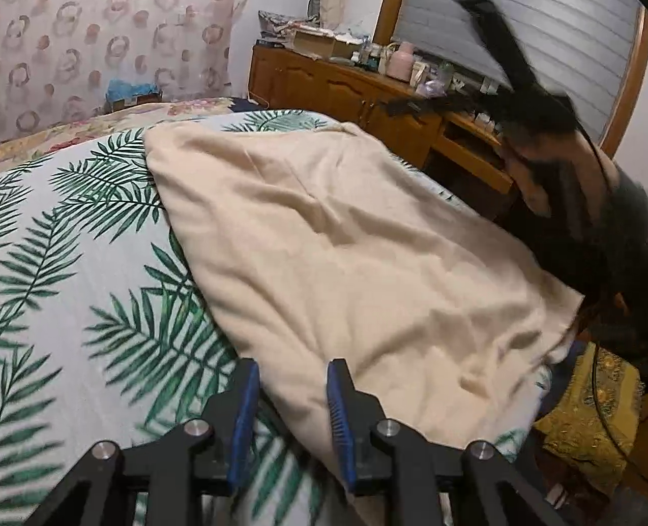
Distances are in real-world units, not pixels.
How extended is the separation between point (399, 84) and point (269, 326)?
1.652 m

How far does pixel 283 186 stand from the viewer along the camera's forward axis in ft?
0.730

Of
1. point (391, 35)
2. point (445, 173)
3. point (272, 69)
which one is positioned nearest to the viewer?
point (445, 173)

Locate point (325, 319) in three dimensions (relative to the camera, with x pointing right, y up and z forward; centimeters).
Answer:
(0.1, -2.8, 15.0)

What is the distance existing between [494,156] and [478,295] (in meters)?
1.215

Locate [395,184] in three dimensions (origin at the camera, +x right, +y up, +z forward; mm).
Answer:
(69, 75, 287)

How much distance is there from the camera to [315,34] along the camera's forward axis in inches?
56.85

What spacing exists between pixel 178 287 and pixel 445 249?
184 mm

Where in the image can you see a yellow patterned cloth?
(588, 417)

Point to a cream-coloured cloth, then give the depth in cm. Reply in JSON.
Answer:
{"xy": [350, 255], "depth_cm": 19.8}

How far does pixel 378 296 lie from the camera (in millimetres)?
174

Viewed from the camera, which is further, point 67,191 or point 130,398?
point 67,191

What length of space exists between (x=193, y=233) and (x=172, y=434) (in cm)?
13.8

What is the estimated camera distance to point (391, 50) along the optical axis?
4.904 ft

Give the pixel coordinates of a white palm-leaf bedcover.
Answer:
(18,281)

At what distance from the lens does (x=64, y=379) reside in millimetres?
104

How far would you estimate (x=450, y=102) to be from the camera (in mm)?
212

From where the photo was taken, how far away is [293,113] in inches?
17.55

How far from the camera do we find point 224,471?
2.31 inches

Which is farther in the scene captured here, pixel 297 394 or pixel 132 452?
pixel 297 394
